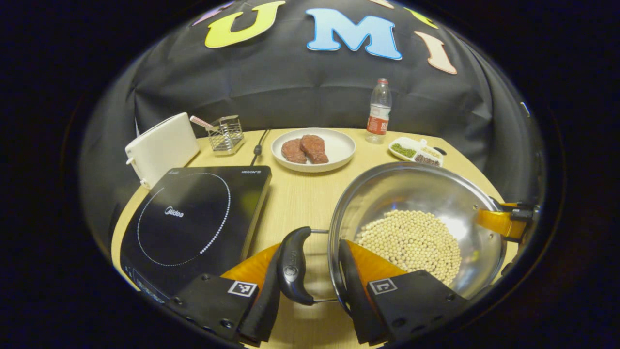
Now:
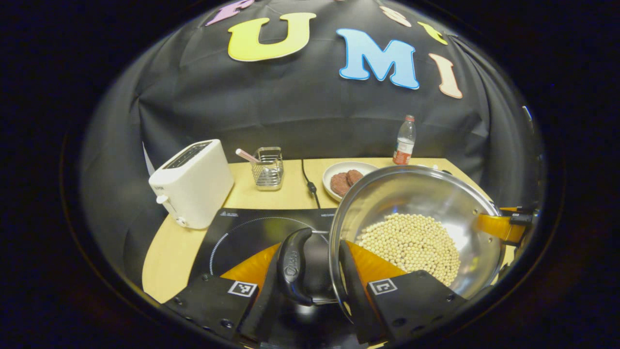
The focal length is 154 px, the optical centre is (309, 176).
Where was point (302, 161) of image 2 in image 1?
[269, 130]
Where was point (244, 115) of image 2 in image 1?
[216, 91]
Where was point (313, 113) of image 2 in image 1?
[278, 83]
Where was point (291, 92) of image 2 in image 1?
[256, 66]
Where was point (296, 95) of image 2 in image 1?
[261, 68]
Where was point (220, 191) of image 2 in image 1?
[182, 157]
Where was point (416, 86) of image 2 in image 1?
[398, 57]
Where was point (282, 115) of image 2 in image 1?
[249, 88]
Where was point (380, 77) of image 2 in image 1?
[354, 47]
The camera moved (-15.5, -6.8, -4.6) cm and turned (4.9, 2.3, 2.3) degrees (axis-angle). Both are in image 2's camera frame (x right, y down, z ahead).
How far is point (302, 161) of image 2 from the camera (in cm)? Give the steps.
Same point in image 1: (269, 130)
Lens distortion: too large to triangulate
Depth by eye ~ 59.1 cm
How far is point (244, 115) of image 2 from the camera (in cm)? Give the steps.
Same point in image 1: (216, 91)
Lens distortion: too large to triangulate
Depth by eye ~ 48.8 cm
